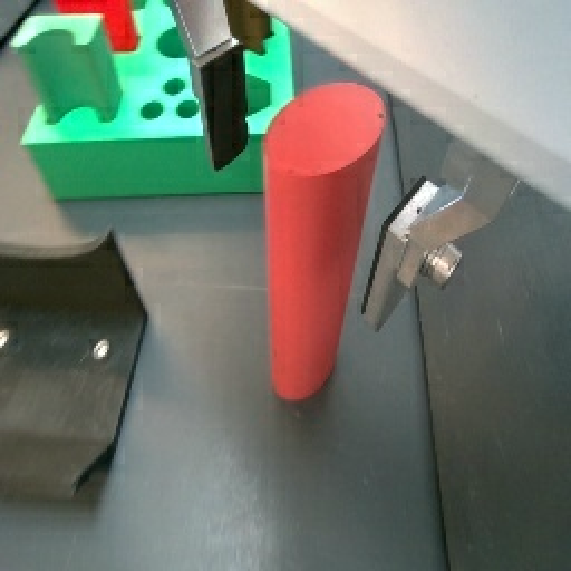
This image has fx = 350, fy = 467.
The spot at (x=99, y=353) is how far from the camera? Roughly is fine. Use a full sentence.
Measured from the camera, the spot at (x=99, y=353) is 0.24 m away.
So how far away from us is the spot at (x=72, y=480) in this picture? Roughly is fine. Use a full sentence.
Along the camera's viewing axis, the spot at (x=72, y=480) is 0.18 m out.
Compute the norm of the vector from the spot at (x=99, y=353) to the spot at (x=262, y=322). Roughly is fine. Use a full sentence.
From the spot at (x=99, y=353) to the spot at (x=262, y=322) it is 0.12 m.
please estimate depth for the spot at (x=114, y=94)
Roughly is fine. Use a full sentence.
From the look of it, the spot at (x=114, y=94) is 0.30 m from the camera.
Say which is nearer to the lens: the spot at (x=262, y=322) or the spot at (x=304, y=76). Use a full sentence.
Of the spot at (x=262, y=322) and the spot at (x=304, y=76), the camera is closer to the spot at (x=262, y=322).
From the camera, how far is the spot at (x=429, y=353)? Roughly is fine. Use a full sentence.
From the look of it, the spot at (x=429, y=353) is 0.24 m from the camera.
